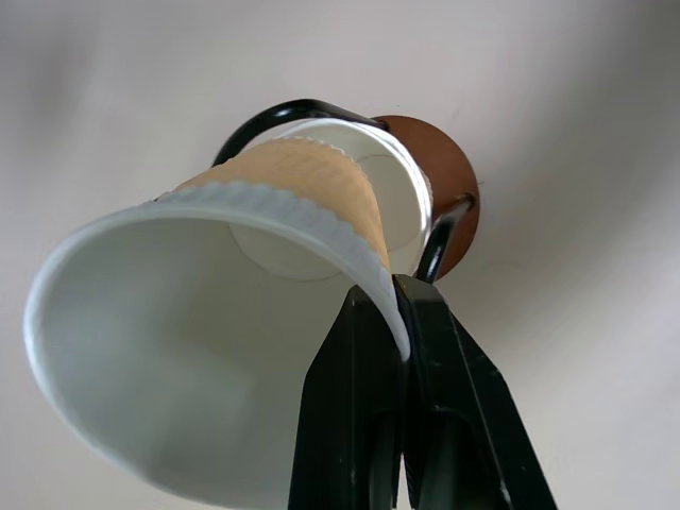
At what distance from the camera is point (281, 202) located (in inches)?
2.47

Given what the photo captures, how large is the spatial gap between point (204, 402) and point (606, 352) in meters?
0.24

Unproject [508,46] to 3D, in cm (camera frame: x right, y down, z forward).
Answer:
(9.5, -12.0, 23.5)

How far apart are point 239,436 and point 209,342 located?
26 mm

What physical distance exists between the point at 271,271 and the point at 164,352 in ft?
0.18

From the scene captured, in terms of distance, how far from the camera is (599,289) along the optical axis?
24.5 centimetres

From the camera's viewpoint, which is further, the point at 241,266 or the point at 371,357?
the point at 241,266

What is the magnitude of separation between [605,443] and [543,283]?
109 mm

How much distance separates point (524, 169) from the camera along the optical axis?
0.25 meters

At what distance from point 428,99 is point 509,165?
6.2 centimetres

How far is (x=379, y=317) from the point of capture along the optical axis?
0.07 metres

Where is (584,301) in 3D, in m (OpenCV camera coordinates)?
(0.145, 0.026, 0.247)

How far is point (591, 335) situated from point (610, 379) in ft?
0.10

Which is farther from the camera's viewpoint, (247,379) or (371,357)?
(247,379)

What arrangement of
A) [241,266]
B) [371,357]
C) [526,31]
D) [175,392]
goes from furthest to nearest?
[526,31] → [241,266] → [175,392] → [371,357]

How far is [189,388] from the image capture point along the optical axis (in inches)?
3.80

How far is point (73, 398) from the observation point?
76 mm

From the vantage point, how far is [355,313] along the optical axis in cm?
7.0

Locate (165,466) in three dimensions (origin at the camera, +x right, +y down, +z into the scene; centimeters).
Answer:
(-3.5, 4.2, 8.3)

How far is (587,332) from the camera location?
0.817ft

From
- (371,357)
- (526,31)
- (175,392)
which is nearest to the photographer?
(371,357)

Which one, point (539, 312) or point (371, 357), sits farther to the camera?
point (539, 312)

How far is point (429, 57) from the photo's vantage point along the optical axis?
0.24 m
